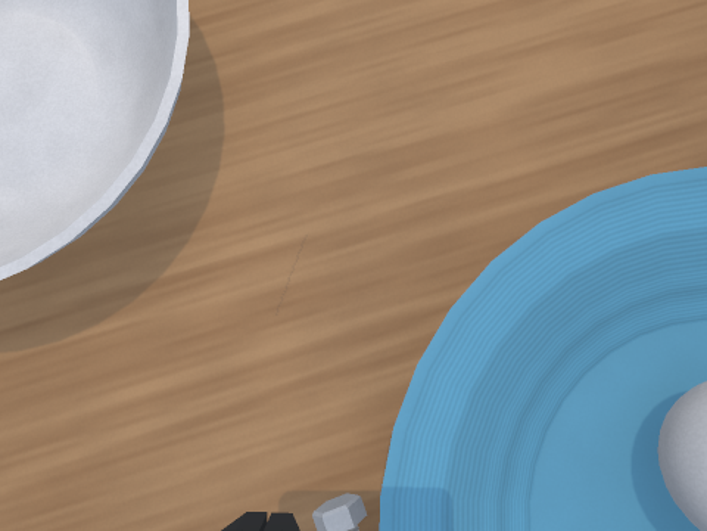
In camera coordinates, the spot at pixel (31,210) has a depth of 16.1 cm.
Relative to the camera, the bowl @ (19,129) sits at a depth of 16.7 cm.
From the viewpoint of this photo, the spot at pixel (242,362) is 15.9 cm away.
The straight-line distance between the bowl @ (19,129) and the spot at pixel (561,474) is 19.4 cm.
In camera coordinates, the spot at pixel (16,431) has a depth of 15.8 cm.
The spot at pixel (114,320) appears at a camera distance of 16.2 cm.
